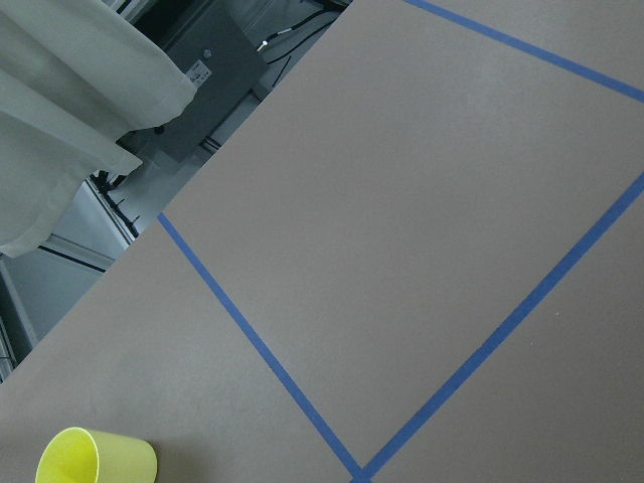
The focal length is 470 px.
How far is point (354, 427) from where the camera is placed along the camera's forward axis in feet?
1.317

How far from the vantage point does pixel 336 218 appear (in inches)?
19.03

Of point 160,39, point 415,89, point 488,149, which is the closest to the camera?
point 488,149

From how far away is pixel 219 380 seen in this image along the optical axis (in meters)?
0.473

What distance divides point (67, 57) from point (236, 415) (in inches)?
32.55

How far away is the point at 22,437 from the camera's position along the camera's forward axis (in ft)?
1.824

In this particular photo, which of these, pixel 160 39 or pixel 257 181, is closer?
pixel 257 181

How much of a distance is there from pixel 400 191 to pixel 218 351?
9.79 inches

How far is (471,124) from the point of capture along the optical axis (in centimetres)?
45.9

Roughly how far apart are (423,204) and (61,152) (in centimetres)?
94.4

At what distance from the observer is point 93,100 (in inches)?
40.74

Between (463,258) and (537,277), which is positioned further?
(463,258)

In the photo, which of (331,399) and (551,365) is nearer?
(551,365)

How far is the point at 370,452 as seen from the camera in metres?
0.388

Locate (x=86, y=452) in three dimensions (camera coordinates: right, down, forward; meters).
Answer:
(-0.225, 0.199, 0.444)

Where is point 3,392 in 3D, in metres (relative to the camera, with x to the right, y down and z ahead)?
(-0.408, 0.192, 0.594)

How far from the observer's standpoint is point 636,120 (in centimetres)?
39.4

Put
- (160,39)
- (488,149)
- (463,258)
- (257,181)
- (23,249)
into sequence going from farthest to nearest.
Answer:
(160,39) > (23,249) > (257,181) > (488,149) > (463,258)

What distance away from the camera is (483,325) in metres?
0.387

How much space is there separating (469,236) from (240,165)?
28.8cm

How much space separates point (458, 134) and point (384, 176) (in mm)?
82

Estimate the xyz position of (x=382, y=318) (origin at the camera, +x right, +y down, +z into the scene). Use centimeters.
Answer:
(5.5, 6.8, 42.5)

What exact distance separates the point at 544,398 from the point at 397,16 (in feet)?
1.440
